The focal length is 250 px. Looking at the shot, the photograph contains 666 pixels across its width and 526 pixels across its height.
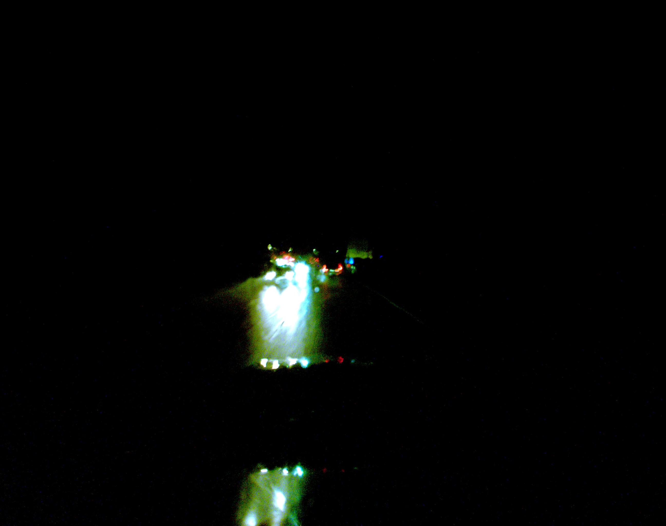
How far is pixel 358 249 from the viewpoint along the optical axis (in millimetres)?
40950

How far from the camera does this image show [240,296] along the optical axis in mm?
11721

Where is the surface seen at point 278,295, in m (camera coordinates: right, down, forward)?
(-2.83, 1.57, 11.82)

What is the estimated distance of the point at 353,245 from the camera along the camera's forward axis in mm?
40863

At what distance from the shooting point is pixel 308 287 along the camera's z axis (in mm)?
15195

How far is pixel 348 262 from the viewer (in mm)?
40859

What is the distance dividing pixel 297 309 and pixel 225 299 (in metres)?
4.42

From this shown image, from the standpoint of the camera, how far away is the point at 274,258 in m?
30.4

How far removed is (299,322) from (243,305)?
147 inches

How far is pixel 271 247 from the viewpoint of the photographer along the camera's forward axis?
30.5 metres

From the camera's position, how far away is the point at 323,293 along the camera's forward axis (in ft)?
40.3

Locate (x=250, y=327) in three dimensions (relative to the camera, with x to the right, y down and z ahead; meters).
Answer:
(-2.11, 1.58, 6.01)

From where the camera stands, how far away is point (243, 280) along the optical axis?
23.3m

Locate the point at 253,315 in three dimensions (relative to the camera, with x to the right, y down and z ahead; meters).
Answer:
(-2.46, 1.56, 7.31)
